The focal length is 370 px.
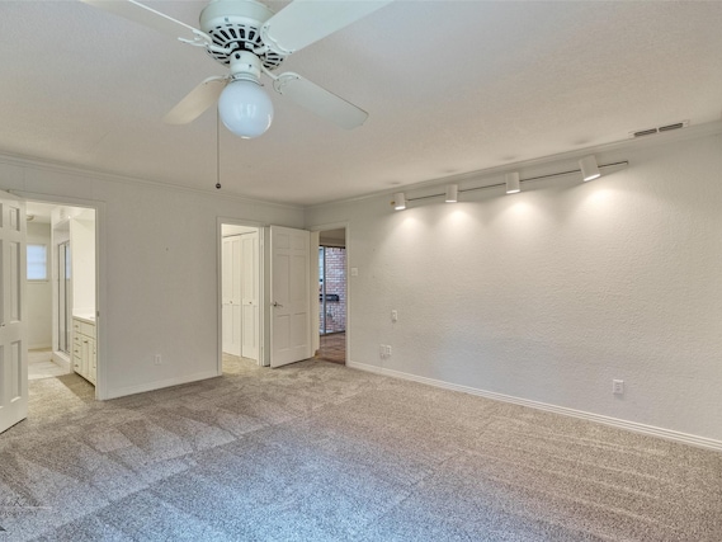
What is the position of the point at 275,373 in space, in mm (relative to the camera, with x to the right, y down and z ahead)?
(-1143, 1377, 4979)

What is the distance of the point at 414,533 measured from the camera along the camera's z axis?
6.34 ft

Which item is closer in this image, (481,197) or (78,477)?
(78,477)

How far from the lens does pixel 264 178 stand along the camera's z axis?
4230 millimetres

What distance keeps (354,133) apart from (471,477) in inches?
102

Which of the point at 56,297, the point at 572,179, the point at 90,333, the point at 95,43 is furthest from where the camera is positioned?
the point at 56,297

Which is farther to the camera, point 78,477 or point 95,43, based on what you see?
point 78,477

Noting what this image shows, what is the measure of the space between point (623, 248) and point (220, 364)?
15.3ft

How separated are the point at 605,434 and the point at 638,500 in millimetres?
990

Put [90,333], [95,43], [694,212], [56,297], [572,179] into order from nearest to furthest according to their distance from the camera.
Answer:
[95,43] < [694,212] < [572,179] < [90,333] < [56,297]

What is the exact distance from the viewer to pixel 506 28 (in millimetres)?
1710

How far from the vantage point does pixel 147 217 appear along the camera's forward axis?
4.30m

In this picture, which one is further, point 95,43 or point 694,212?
point 694,212

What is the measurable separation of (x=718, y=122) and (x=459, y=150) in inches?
72.9

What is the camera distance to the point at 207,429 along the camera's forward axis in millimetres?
3160

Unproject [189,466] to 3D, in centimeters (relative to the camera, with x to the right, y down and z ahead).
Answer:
(-119, 135, 256)

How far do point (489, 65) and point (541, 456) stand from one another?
264 cm

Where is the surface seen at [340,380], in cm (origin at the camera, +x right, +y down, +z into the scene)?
(-26, 137, 468)

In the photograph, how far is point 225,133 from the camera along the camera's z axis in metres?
2.90

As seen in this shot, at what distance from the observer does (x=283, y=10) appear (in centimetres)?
115

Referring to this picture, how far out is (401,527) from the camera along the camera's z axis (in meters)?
1.98

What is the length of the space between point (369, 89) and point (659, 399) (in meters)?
3.33

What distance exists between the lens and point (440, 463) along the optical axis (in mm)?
2631
